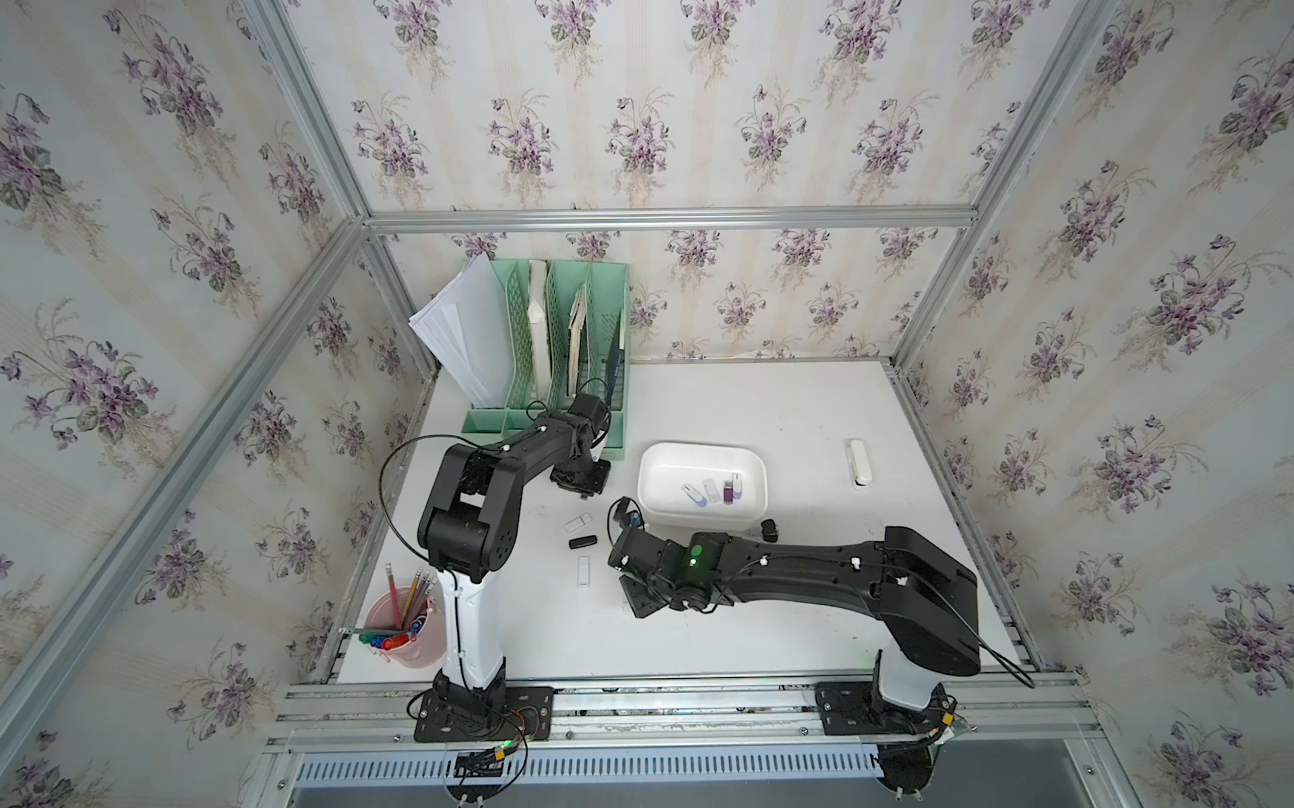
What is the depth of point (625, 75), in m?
0.811
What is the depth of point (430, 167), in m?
0.904
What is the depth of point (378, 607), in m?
0.754
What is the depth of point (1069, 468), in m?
0.798
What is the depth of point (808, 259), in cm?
108.2
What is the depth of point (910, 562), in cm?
50.1
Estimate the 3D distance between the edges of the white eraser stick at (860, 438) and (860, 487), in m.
0.111
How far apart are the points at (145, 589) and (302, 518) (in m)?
0.254
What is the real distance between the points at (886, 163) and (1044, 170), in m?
0.251
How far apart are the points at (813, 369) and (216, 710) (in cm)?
125.3
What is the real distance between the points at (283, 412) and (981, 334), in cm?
128.3
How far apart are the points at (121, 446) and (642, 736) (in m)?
0.752
